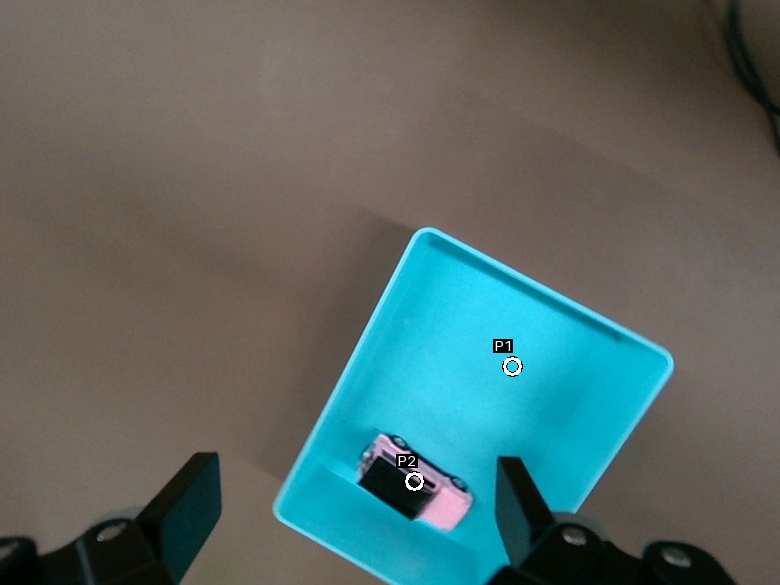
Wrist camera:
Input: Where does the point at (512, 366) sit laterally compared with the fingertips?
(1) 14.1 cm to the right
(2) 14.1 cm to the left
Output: 1
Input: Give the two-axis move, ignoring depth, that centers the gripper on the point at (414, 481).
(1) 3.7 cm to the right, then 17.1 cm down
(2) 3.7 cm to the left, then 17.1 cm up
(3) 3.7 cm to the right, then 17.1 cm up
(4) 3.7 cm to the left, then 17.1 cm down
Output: 1
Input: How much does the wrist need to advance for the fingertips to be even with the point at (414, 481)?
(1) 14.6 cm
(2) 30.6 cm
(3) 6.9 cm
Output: 2
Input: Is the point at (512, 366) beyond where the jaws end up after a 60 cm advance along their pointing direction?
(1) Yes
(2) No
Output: 2
